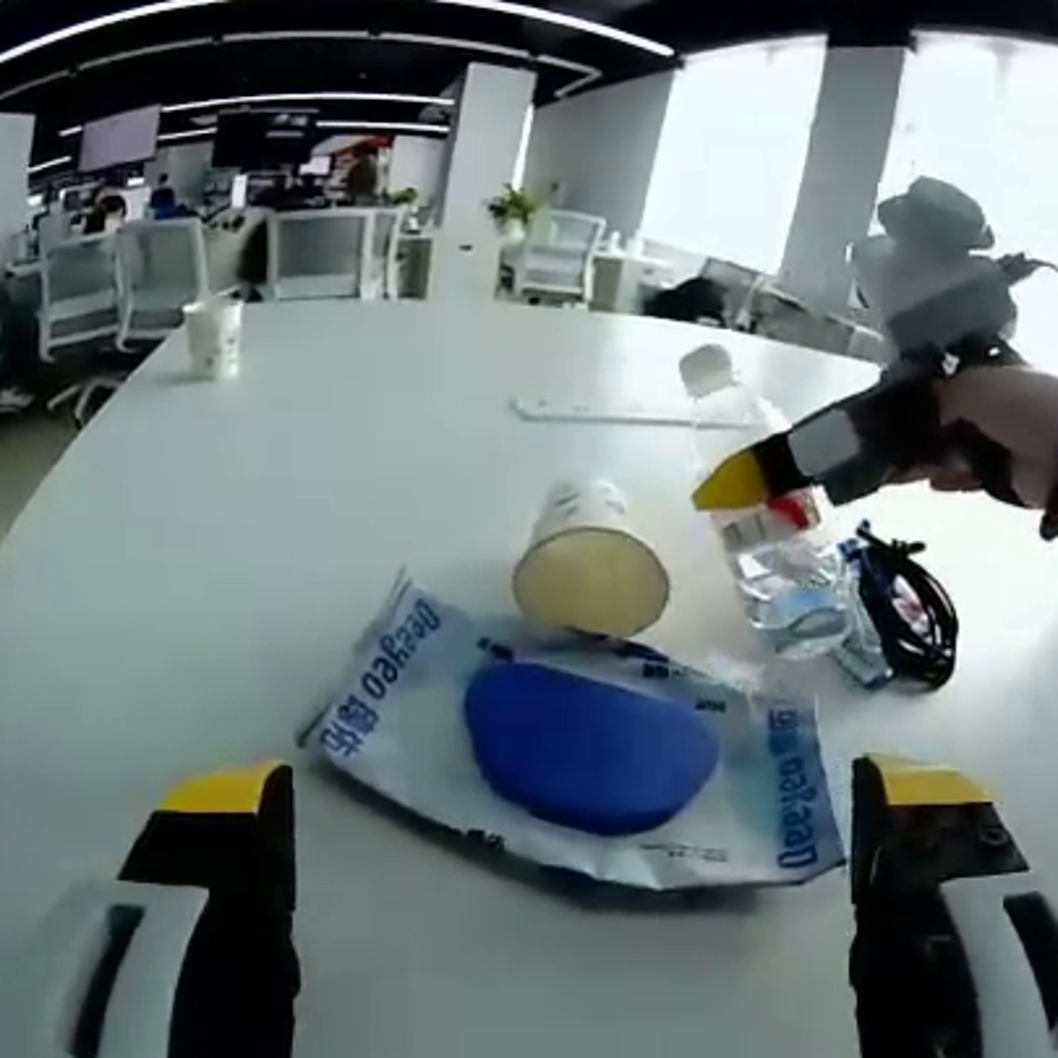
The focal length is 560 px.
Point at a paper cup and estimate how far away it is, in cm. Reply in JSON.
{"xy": [586, 576], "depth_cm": 25.8}
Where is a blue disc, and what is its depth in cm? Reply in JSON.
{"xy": [602, 758], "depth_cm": 20.8}
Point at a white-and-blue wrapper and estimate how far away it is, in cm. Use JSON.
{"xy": [758, 824], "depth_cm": 19.0}
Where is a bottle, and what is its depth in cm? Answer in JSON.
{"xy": [790, 570], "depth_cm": 23.8}
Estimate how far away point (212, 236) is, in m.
1.70
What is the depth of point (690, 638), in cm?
29.7
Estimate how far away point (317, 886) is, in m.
0.15
